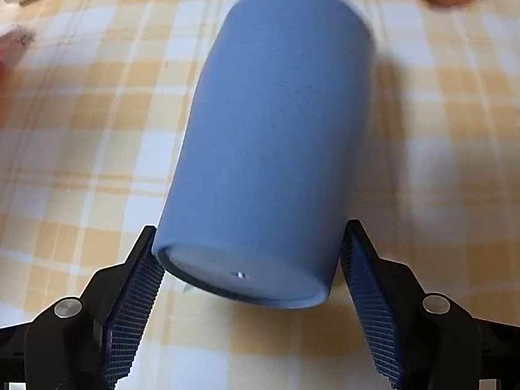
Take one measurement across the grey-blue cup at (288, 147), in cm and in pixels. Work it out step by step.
Real size ≈ 5.2 cm
Endpoints: (188, 120), (354, 165)
Size in pixels = √((354 − 188)² + (165 − 120)²) = 172 px
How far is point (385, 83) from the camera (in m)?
0.19
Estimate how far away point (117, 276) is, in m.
0.09
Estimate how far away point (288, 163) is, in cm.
9.8
